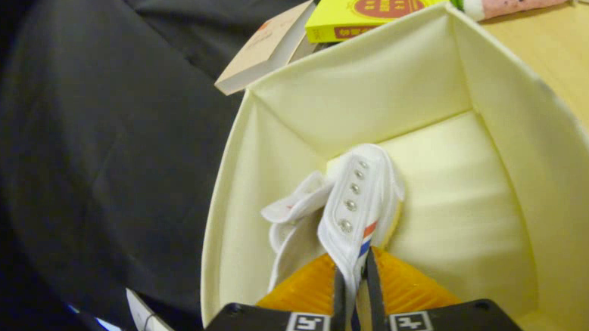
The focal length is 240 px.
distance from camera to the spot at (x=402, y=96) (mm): 191
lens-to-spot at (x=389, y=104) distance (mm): 200
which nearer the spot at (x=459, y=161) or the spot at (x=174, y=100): spot at (x=459, y=161)
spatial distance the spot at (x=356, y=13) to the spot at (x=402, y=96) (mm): 265
